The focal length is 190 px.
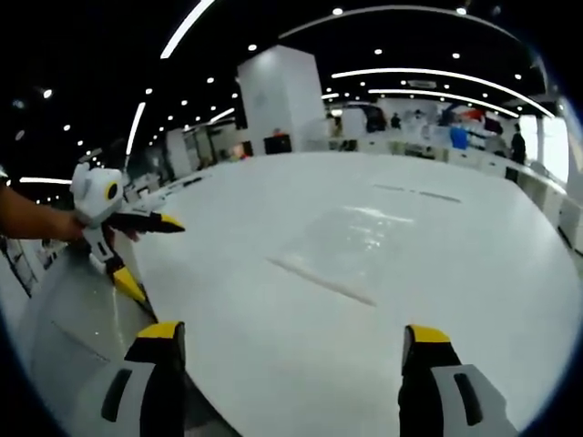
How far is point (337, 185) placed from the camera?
1.523 feet

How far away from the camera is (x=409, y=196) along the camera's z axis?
14.39 inches

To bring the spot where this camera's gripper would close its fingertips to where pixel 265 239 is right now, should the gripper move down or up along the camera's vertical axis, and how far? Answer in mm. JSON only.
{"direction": "up", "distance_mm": 32}

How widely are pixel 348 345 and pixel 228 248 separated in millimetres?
238

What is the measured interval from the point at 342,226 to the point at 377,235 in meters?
0.06

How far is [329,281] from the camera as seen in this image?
0.22 metres

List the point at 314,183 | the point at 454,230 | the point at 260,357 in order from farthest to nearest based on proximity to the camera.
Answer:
the point at 314,183
the point at 454,230
the point at 260,357

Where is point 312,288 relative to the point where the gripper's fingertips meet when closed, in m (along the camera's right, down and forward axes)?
(0.012, 0.017, 0.087)

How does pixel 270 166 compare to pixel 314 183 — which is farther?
pixel 270 166

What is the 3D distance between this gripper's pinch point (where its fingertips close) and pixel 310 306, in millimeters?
73

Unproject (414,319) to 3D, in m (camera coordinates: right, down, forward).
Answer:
(0.123, 0.095, 0.150)

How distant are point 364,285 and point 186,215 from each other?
0.47 metres

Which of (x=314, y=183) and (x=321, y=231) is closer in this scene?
(x=321, y=231)

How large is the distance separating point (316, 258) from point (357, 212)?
0.14 metres

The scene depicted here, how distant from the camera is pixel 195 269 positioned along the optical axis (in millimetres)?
272

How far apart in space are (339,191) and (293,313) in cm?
31.6

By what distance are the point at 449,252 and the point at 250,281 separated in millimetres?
286

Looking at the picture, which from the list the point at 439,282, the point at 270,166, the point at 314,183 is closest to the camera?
the point at 439,282

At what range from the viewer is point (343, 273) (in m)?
0.23

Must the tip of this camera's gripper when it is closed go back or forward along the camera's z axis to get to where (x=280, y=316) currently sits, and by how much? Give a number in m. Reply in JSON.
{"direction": "forward", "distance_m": 0.060}

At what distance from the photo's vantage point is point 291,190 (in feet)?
1.56

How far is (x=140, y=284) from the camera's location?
0.817ft

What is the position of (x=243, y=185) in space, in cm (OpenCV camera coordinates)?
(-15.5, -12.8, 58.3)

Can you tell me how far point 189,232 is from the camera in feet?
1.24

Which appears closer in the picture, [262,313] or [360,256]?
[262,313]

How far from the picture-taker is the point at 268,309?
197mm

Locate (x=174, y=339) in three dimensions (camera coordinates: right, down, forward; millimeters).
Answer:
(-59, 56, 69)
